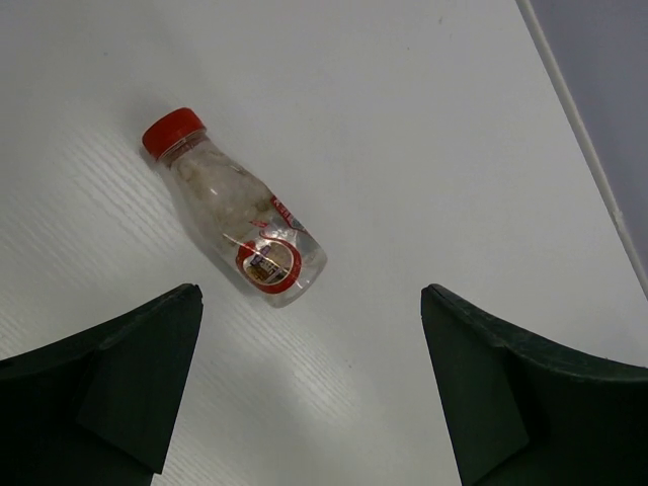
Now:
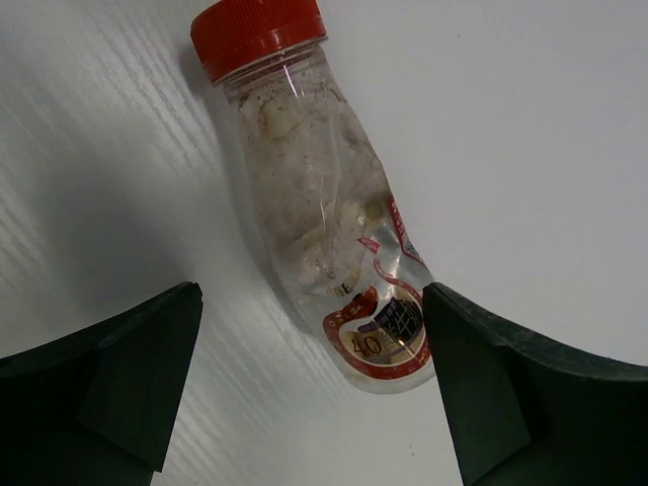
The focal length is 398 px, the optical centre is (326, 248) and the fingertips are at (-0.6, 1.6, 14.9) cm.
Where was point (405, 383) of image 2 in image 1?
[289, 291]
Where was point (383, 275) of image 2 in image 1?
[264, 236]
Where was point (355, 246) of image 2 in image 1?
[247, 224]
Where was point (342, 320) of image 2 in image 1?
[241, 260]
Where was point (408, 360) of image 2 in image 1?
[286, 276]
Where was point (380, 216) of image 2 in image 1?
[267, 209]
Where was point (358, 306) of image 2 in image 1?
[244, 250]
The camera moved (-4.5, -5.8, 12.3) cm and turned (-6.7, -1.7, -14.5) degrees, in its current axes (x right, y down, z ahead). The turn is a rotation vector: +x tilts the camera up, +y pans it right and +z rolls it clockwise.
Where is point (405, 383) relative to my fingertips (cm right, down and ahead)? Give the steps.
In image 1: (289, 291)
Lens distortion: small
Without the rotation = (289, 291) rotated by (6.7, 1.7, 14.5) degrees = (297, 236)
Parallax in y = 236 − 383 = -147 px
Pixels from centre = 236 − 248 = -12 px
Depth = (focal length × move down − pixels from centre × move ahead) / parallax = (398 × (-5.8) − (-12) × 12.3) / (-147) = (-2308.4 − (-147.6)) / (-147) = -2160.8 / (-147) = 14.7 cm
Right of the camera = (x − centre x) × depth / focal length = (405 − 326) × 14.7 / 398 = 2.9 cm
Down from the camera = (y − centre y) × depth / focal length = (383 − 248) × 14.7 / 398 = 5.0 cm
Offset = (right, down, depth) − fingertips = (2.9, 5.0, 14.7) − (-0.6, 1.6, 14.9) = (3.5, 3.4, -0.2) cm
Between the fingers? no
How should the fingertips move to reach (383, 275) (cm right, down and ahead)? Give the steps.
In image 1: (264, 236)
Lens distortion: small
Without the rotation = (264, 236) rotated by (6.7, 1.7, 14.5) degrees = (286, 176)
Parallax in y = 176 − 275 = -99 px
Pixels from centre = 176 − 248 = -72 px
Depth = (focal length × move down − pixels from centre × move ahead) / parallax = (398 × (-5.8) − (-72) × 12.3) / (-99) = (-2308.4 − (-885.6)) / (-99) = -1422.8 / (-99) = 14.4 cm
Right of the camera = (x − centre x) × depth / focal length = (383 − 326) × 14.4 / 398 = 2.1 cm
Down from the camera = (y − centre y) × depth / focal length = (275 − 248) × 14.4 / 398 = 1.0 cm
Offset = (right, down, depth) − fingertips = (2.1, 1.0, 14.4) − (-0.6, 1.6, 14.9) = (2.7, -0.6, -0.5) cm
Between the fingers? maybe
